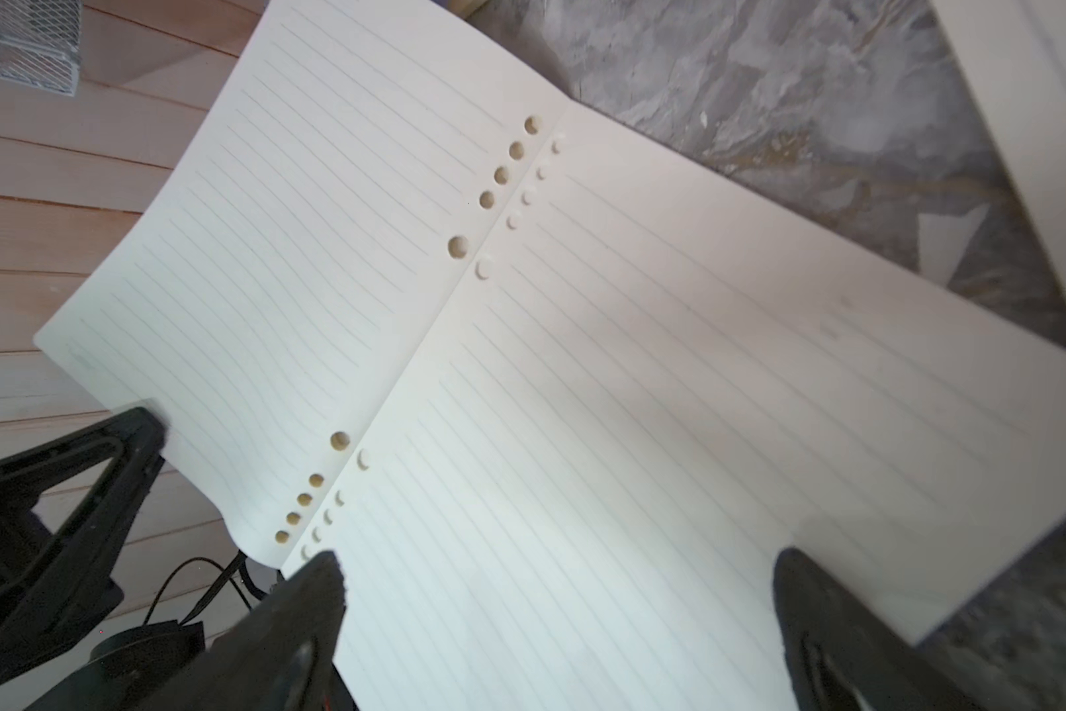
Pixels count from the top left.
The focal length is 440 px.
Going by the photo, to move the page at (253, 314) to where the notebook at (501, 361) is, would you go right or left?
right
Check this for me: is the page wider than 400 millimeters?
Nope
